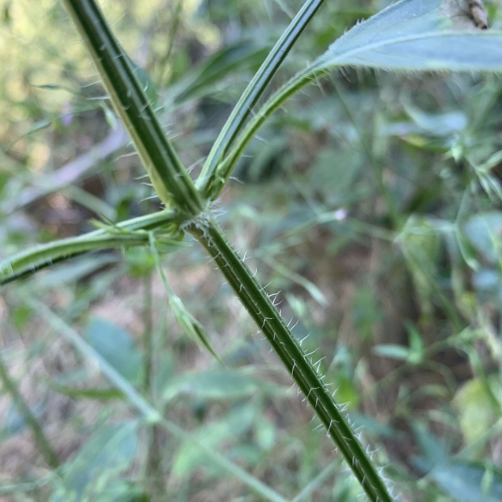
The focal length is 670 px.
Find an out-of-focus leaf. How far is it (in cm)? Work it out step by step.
Pixel: (218, 385)
Edge pixels: (165, 387), (281, 387)
Size in the image = 281 - 165 = 116 px
Physical size ≈ 5.0 cm
Depth = focal length · physical size / size in the image = 670 · 5.0 / 116 = 28.9 cm
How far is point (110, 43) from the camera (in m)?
0.165
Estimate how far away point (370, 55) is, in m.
0.168
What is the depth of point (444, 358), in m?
0.344
